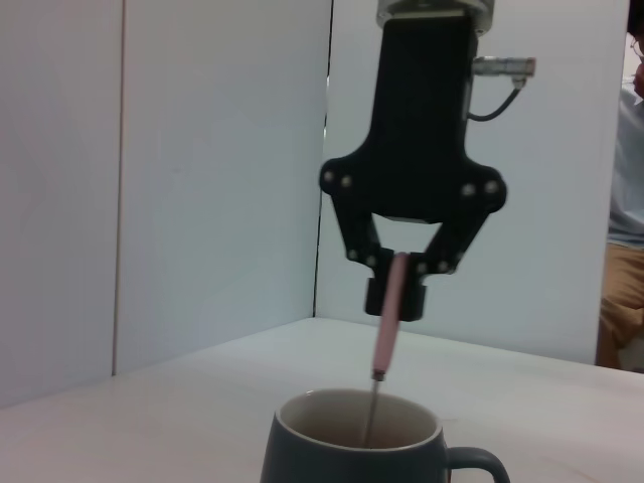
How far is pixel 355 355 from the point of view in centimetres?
75.3

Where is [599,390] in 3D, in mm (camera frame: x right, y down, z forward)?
(304, 157, 662)

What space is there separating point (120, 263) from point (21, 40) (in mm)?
219

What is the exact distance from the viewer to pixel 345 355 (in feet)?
2.465

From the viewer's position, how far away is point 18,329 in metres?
0.524

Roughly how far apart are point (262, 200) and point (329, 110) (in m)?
0.220

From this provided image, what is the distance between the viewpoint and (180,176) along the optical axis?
2.210 feet

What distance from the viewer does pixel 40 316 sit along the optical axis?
0.540 metres

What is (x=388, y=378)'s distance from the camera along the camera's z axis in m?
0.663

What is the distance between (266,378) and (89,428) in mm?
197

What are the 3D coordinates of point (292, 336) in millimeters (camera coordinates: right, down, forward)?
(-31, 126, 835)

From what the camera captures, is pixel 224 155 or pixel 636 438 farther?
pixel 224 155

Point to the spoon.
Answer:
[386, 327]

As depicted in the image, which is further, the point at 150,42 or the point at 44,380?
the point at 150,42

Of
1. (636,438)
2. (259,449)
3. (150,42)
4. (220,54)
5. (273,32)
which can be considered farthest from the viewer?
(273,32)

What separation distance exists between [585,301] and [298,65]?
49.7cm

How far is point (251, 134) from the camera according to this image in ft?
2.561

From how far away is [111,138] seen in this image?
0.585m
